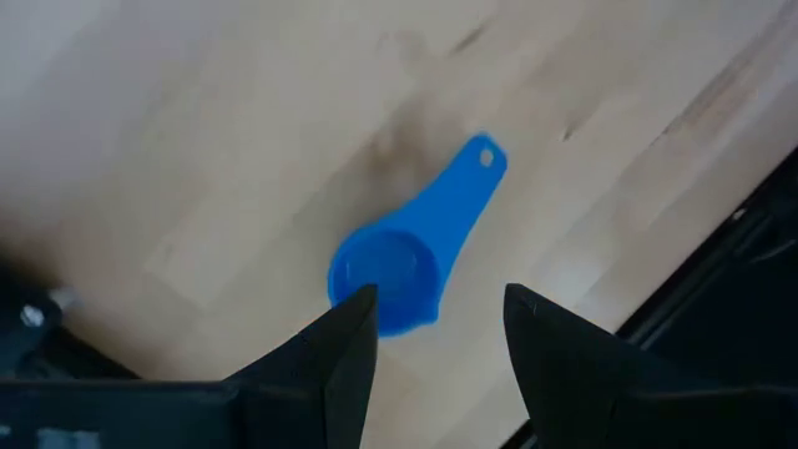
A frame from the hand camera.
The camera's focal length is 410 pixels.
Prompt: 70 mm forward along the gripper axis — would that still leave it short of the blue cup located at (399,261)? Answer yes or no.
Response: Yes

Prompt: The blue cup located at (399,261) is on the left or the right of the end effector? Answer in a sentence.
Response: For alignment with the blue cup located at (399,261), the direction of travel is left.

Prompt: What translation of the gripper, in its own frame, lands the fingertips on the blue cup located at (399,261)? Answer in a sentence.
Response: In the end effector's own frame, reaching the blue cup located at (399,261) takes a move of 12 mm to the left, 38 mm down and 109 mm forward.

